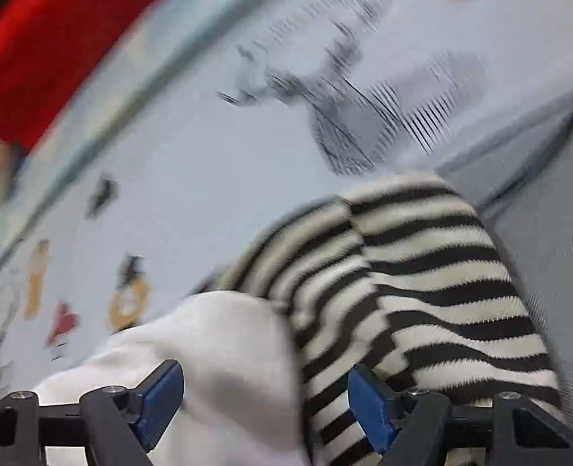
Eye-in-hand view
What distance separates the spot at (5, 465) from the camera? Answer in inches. 2.0 in
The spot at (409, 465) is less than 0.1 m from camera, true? Yes
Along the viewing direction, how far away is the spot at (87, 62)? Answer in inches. 27.1 in
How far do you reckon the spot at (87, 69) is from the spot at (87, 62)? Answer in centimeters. 1.6 cm
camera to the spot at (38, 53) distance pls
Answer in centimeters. 62.8 cm
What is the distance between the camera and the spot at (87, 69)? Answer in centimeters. 70.0 cm
